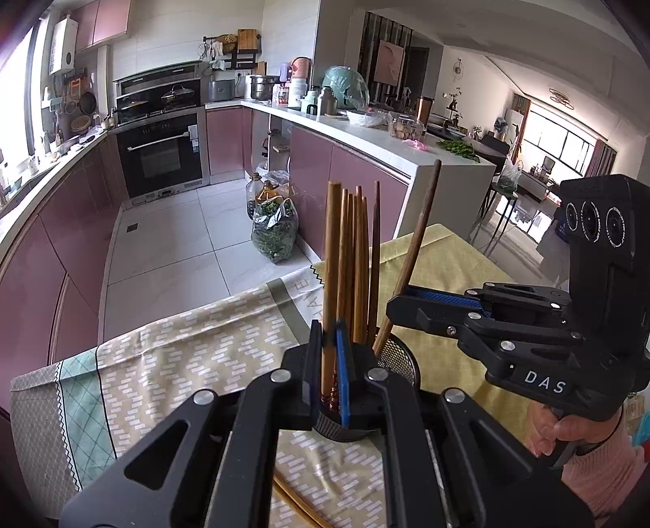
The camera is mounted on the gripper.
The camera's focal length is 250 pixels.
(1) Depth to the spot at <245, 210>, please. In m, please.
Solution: Approx. 1.847 metres.
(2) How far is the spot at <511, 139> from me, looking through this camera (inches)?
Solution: Approx. 189.6 inches.
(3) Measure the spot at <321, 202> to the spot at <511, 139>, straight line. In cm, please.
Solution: Approx. 694.2 centimetres.
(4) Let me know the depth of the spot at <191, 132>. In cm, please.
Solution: Approx. 171.0 centimetres.
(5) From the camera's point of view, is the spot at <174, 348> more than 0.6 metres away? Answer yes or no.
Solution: No.
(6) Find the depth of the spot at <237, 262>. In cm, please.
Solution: Approx. 141.9 centimetres.
